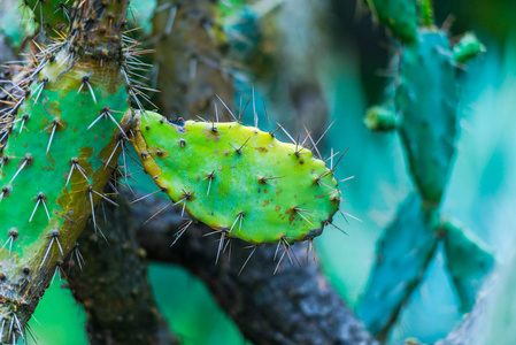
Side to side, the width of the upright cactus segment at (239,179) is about 84 millimeters.
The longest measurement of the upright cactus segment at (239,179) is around 165 millimeters.
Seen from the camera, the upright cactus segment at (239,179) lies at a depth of 616 millimeters.
